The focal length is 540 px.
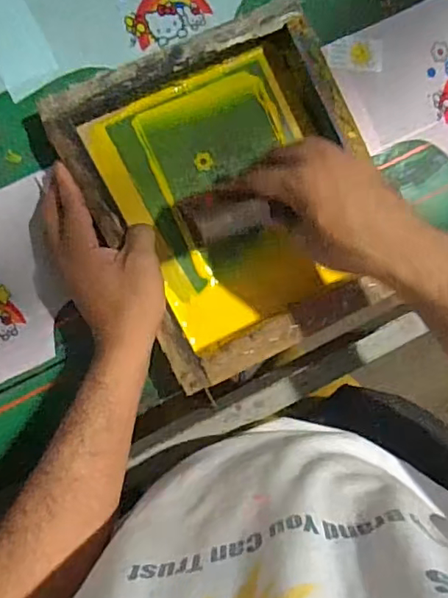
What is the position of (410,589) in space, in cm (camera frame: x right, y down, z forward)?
(8.3, 13.0, 24.5)

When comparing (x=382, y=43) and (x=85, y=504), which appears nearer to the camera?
(x=85, y=504)

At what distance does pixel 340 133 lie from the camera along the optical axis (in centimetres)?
48.6

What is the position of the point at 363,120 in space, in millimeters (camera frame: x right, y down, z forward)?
(134, -173, 525)

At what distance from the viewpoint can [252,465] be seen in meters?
0.397

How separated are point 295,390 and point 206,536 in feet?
0.748

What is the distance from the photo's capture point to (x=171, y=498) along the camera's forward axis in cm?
38.8

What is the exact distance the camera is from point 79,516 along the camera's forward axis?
0.382 m

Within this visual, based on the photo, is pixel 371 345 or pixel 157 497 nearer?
pixel 157 497

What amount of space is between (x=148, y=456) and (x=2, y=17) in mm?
413

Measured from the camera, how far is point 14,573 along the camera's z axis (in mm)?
349

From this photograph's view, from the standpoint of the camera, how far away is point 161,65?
0.464 metres

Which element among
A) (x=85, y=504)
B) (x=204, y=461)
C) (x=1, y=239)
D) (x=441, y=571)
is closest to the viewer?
(x=441, y=571)

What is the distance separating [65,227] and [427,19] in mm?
401

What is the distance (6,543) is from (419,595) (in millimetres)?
261

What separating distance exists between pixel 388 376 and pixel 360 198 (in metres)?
0.461

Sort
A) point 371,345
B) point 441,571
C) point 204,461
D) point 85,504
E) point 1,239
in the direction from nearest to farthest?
point 441,571, point 85,504, point 204,461, point 1,239, point 371,345

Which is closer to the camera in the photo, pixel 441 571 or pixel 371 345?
pixel 441 571

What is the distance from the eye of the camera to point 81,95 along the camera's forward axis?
1.487 ft

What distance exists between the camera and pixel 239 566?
0.289 metres

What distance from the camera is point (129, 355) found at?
1.394ft

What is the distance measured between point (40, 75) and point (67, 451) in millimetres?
325

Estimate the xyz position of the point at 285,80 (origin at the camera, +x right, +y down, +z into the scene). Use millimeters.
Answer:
(58, -206, 511)
